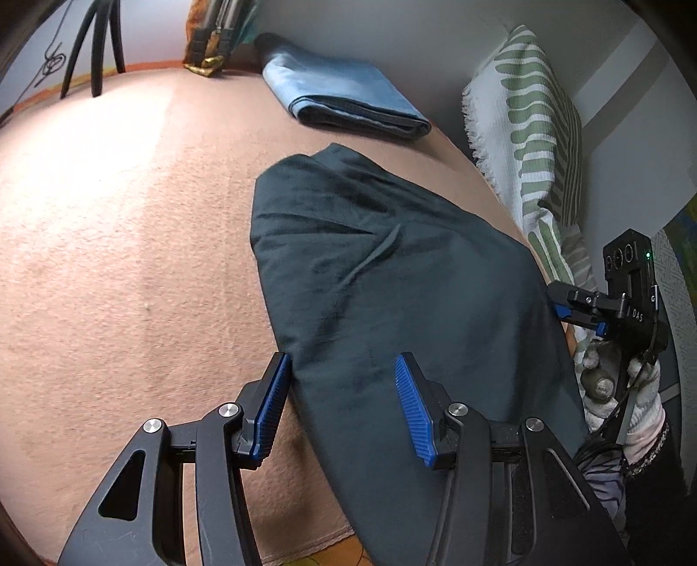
Please report the distance between the lens and the peach blanket near (131,261). I need it in centimetres.
11.2
Tell me how far into the scene the folded blue cloth near (344,100) sits, measured from the camera. I need it in centimetres.
26.0
Of the dark pants near (392,283) and the green-patterned pillow near (536,130), which one is farther from the camera?
green-patterned pillow
Is the gap between the camera and the spot at pixel (212,122) smaller than 40 centimeters? True or false?
True
At what distance from the camera does the spot at pixel (136,173) appear? I need it in centimetres.
13.4
How much distance separates the camera from the spot at pixel (166,264)? I need it in centimetres.
12.3
Taking depth into account, what's the distance between the green-patterned pillow near (536,130) and the spot at pixel (136,173)? I need it in centimetres.
68.8
